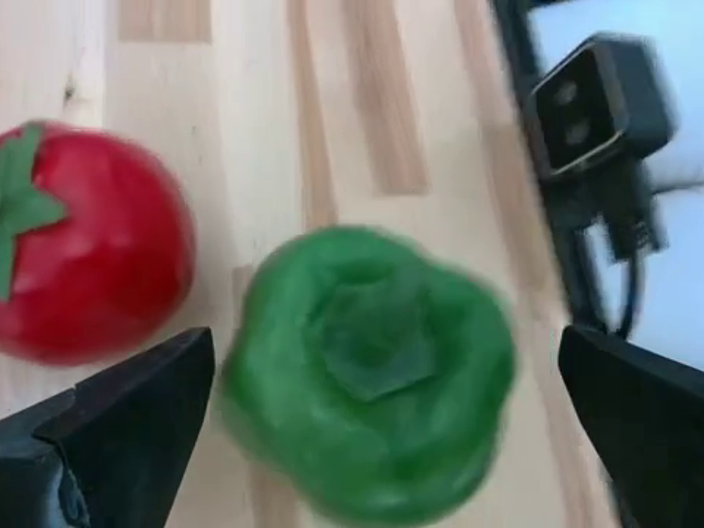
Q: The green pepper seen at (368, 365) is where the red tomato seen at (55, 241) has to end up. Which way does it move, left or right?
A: right
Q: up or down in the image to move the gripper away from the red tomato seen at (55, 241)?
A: down
